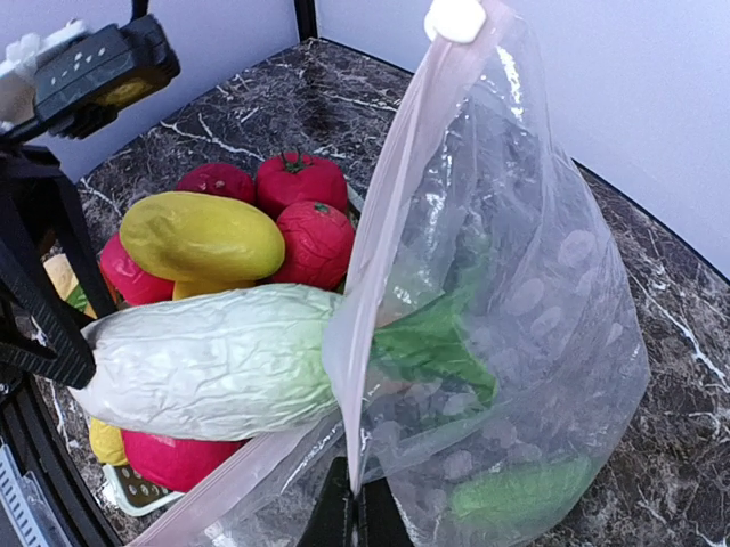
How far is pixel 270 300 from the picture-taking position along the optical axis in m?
0.119

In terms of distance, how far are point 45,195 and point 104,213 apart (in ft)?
1.294

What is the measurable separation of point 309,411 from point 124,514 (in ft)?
1.036

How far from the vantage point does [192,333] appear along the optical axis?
115 mm

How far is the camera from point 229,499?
0.112m

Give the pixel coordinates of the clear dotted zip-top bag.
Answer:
(536,343)

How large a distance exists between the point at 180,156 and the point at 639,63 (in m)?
0.628

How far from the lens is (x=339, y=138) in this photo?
509 mm

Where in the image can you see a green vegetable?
[519, 491]

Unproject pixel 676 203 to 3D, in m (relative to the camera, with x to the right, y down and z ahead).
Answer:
(0.450, -0.099, 0.410)

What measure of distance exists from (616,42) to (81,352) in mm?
571

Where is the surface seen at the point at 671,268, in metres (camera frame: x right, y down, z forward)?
(0.408, -0.008, 0.389)

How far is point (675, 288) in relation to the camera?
0.374 m

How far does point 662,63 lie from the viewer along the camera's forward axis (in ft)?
1.038

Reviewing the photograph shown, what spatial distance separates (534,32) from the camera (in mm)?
418

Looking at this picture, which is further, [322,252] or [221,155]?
[221,155]

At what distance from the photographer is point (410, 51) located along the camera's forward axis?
23.40 inches

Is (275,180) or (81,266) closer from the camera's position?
(81,266)

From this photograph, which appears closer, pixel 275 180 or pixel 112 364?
pixel 112 364
